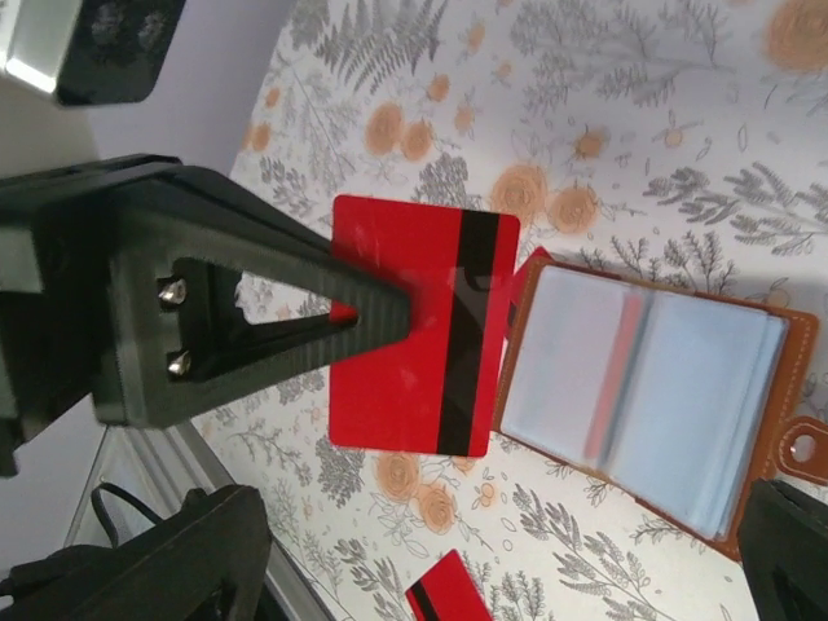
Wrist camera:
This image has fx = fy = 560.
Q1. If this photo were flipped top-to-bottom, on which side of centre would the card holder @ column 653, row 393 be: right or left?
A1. Right

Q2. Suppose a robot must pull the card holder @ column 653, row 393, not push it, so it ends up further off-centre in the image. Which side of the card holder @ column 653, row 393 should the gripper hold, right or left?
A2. Right

